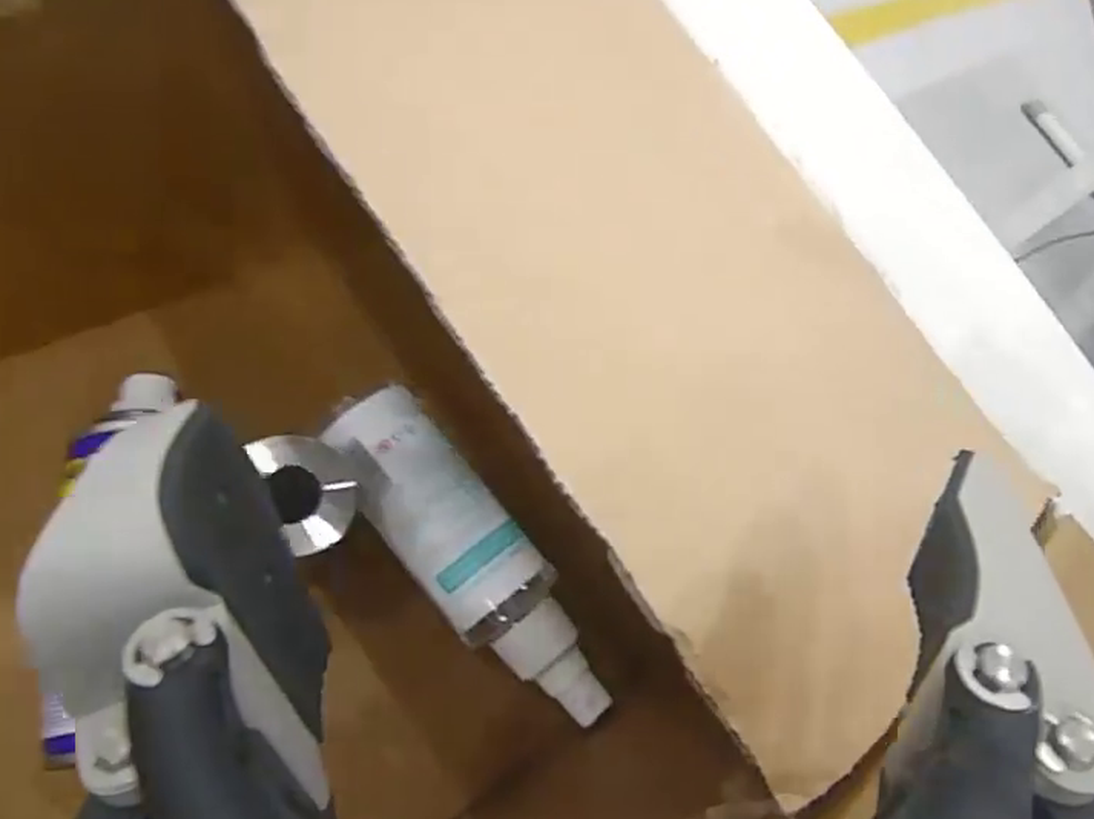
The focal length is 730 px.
Operator: In comparison to the cardboard box seen at (445, 155), how is the white bottle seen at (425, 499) placed relative to the camera: closer or farther?
Robot: farther
Operator: Is the white bottle small enough across to fit between gripper fingers set to 2.1 centimeters?
Robot: no
Operator: relative to the cardboard box seen at (445, 155), is the white bottle down or up in the photo
Robot: down
